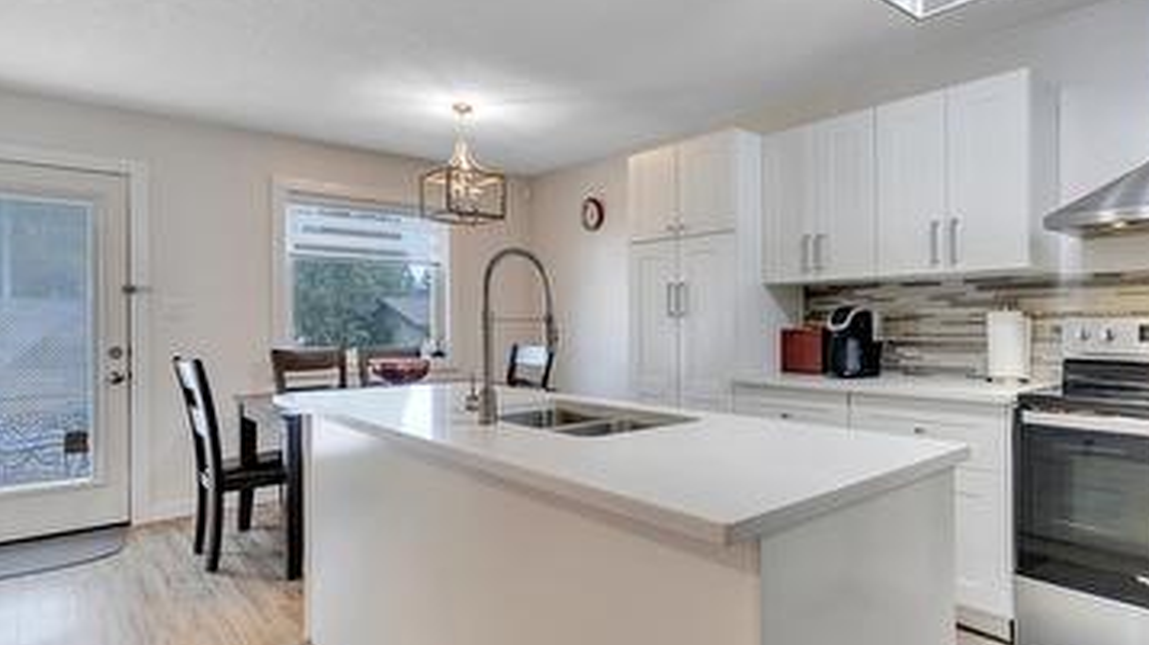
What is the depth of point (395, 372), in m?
3.914
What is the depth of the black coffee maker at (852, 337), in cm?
324.6
